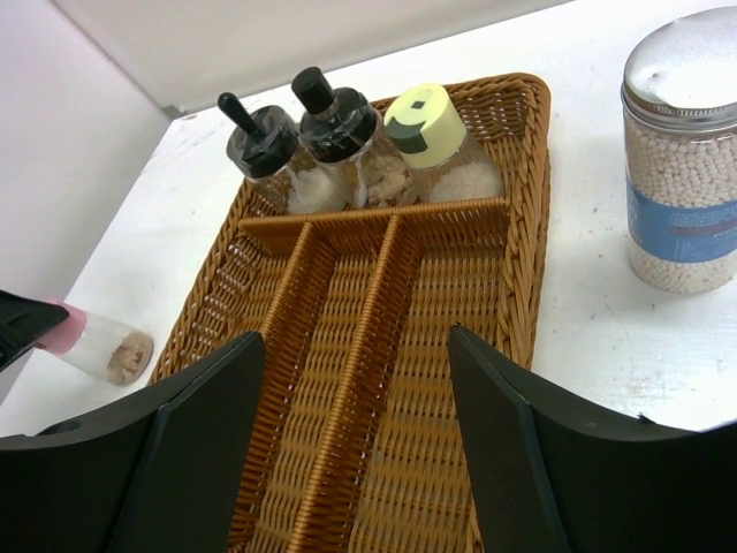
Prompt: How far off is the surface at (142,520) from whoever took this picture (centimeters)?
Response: 7.2 cm

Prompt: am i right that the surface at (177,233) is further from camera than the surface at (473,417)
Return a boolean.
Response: True

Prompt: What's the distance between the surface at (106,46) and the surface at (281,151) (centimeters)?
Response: 60.1 cm

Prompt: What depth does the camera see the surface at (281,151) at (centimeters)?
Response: 37.5 cm

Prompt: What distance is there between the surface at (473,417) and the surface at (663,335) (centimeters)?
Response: 21.6 cm

